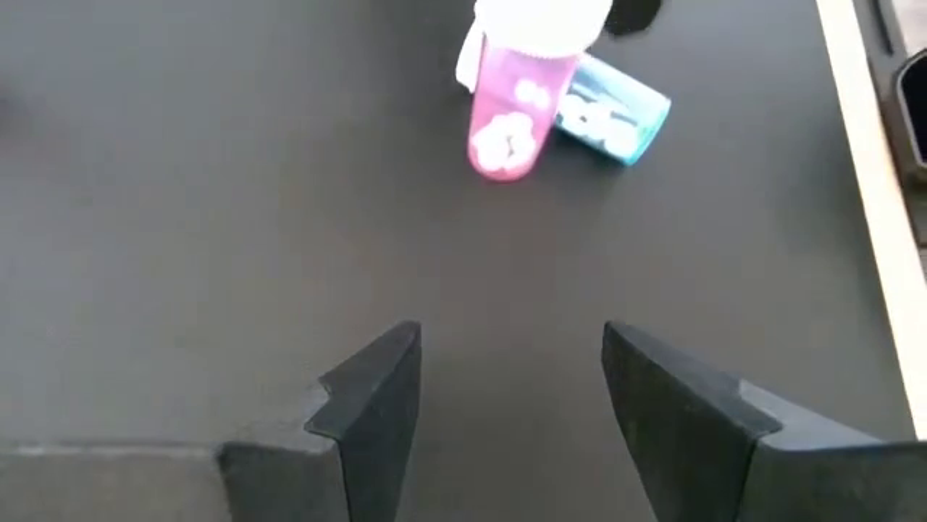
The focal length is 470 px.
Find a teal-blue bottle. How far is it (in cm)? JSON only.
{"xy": [613, 118], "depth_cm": 14.3}
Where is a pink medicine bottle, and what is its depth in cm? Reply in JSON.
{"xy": [510, 106], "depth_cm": 12.0}
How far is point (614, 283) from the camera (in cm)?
14.2
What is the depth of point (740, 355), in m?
0.138
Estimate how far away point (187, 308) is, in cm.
12.8
